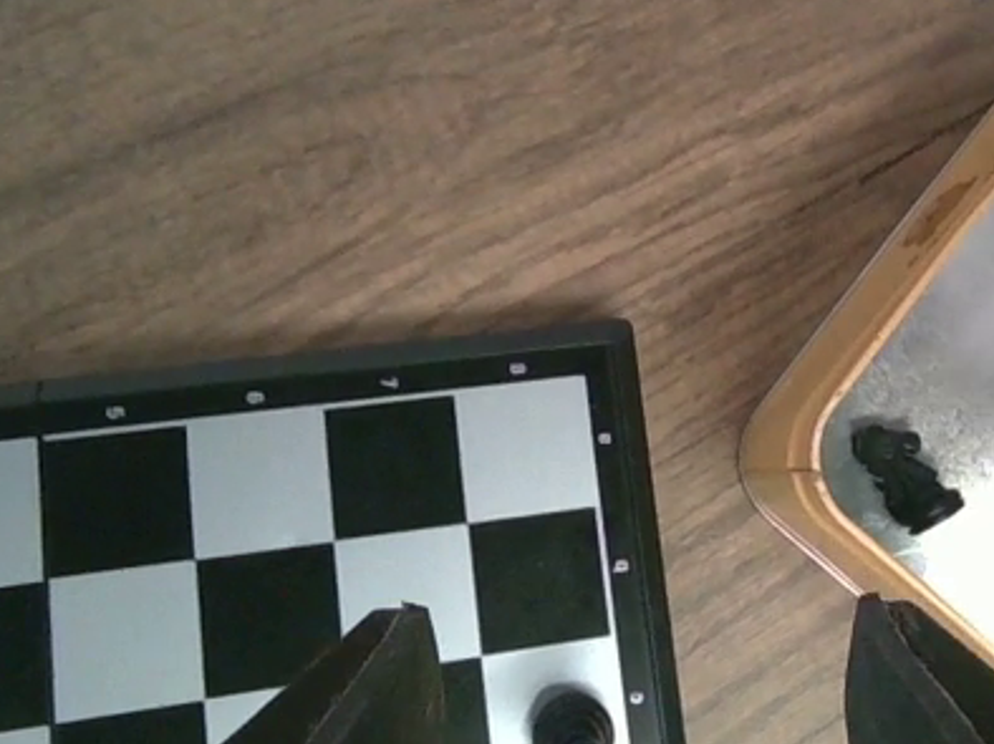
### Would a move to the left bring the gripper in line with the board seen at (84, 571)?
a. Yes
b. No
a. Yes

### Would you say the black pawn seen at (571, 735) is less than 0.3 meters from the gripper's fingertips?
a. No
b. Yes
b. Yes

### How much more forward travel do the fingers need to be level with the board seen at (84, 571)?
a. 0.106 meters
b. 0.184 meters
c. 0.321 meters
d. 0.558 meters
a. 0.106 meters

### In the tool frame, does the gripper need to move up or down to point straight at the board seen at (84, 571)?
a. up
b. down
b. down

